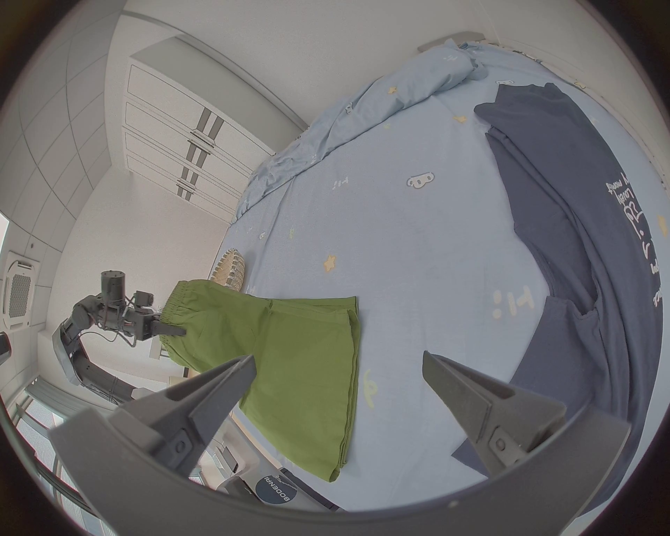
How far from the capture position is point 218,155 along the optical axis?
1256 millimetres

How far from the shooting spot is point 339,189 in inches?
17.92

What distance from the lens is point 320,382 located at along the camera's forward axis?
263 millimetres

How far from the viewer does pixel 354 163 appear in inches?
18.29

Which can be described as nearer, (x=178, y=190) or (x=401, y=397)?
(x=401, y=397)

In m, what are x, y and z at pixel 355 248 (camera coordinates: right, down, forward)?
(0.041, -0.037, 0.336)

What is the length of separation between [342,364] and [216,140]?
5.716ft

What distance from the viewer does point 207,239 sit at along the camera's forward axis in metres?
2.367

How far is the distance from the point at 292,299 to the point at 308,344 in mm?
118

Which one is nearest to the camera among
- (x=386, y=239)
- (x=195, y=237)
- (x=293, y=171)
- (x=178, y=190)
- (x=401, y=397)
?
(x=401, y=397)

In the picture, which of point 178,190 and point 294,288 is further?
point 178,190

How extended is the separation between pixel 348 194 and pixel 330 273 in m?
0.205

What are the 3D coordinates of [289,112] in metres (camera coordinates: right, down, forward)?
(-0.404, -1.421, 1.310)

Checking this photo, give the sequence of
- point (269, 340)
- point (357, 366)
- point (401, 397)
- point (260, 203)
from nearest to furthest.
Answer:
point (401, 397) → point (357, 366) → point (269, 340) → point (260, 203)

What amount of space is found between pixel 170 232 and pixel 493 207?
324.9 centimetres

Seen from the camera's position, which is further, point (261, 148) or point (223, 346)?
point (261, 148)

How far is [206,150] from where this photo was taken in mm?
1197

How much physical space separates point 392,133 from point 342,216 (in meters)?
0.288

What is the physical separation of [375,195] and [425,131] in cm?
21.1

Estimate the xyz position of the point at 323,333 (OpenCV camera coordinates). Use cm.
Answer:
(-1.8, 11.1, 30.1)

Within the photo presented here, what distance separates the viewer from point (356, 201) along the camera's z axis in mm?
392

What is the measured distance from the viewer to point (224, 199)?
1.855 m

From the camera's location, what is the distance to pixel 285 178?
0.778 meters
